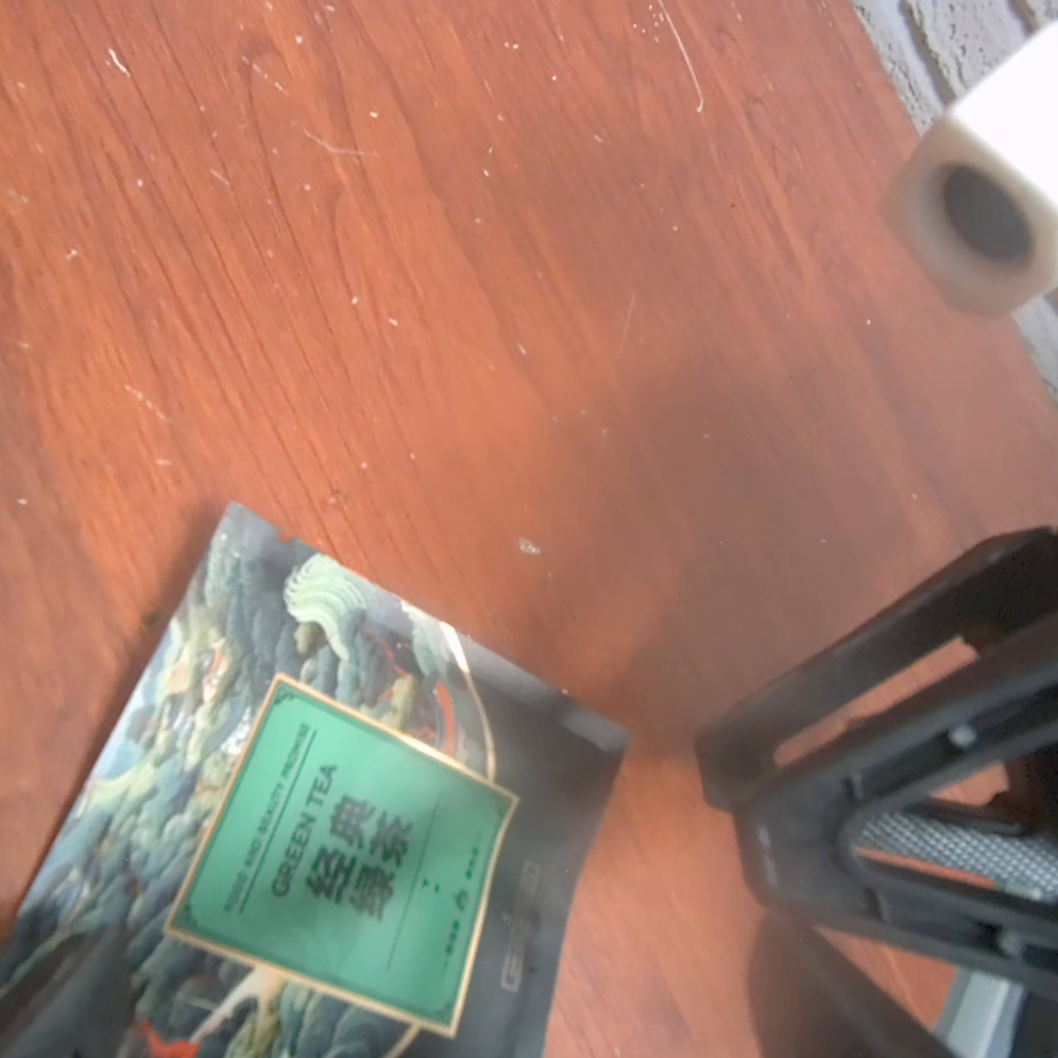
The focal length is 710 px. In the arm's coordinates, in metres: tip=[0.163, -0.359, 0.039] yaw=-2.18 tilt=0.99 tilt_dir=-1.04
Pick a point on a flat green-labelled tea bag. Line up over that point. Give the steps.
Flat green-labelled tea bag: at (343, 849)
Going straight down, the gripper lands at: (348, 933)
Offset right in the picture ≈ -0.002 m
Offset up in the picture ≈ 0.012 m
Picture right, in the arm's axes = (cos(yaw), sin(yaw)) = (cos(-2.18), sin(-2.18)) = (-0.572, -0.820)
Picture up, in the arm's axes = (-sin(yaw), cos(yaw)) = (0.820, -0.572)
Move = offset right × picture right + offset up × picture up = -0.002 × (-0.572, -0.820) + 0.012 × (0.820, -0.572) = (0.011, -0.005) m
Goal = tip + move = (0.163, -0.359) + (0.011, -0.005) = (0.174, -0.364) m
Distance to move = √(0.011² + (-0.005)²) = 0.012 m
Already lined up (within 0.02 m)? 0.012 < 0.02, so yes
